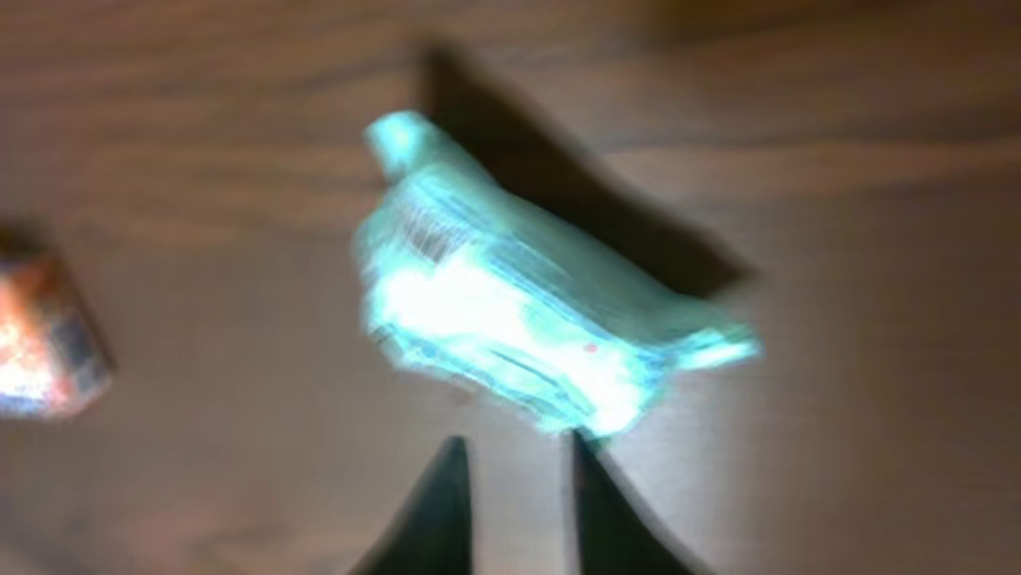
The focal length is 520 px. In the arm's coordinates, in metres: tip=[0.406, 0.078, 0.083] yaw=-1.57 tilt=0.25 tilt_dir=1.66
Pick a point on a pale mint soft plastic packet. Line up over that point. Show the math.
Pale mint soft plastic packet: pixel (512, 309)
Spot straight below the gripper: (555, 328)
Gap right in the image ~ -0.012 m
Gap up in the image ~ 0.005 m
Image right, in the arm's axes = (cos(yaw), sin(yaw)) = (cos(-1.57), sin(-1.57)) = (0.001, -1.000)
Image up, in the arm's axes = (-sin(yaw), cos(yaw)) = (1.000, 0.001)
Move = gap right * image right + gap up * image up = -0.012 * (0.001, -1.000) + 0.005 * (1.000, 0.001) = (0.005, 0.012) m
Goal = tip + move = (0.406, 0.078) + (0.005, 0.012) = (0.411, 0.090) m
Distance to move = sqrt(0.005**2 + 0.012**2) = 0.013 m
Lined up before moving (within 0.02 m)? 0.013 < 0.02, so yes
